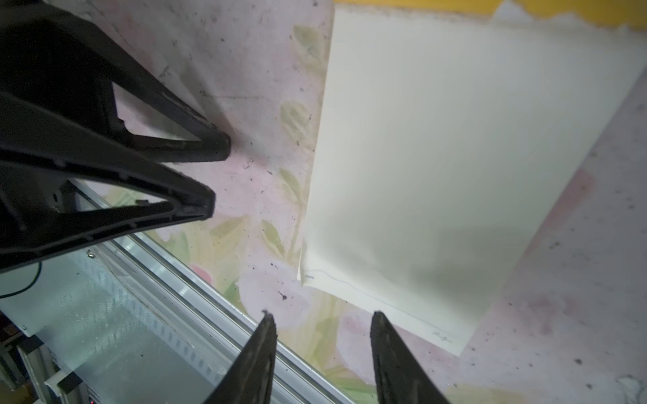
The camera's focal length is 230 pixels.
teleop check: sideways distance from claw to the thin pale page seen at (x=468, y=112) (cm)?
5.6 cm right

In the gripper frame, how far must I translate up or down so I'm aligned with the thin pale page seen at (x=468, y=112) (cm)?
7.6 cm up

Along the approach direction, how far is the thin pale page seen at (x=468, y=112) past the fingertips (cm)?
3.0 cm

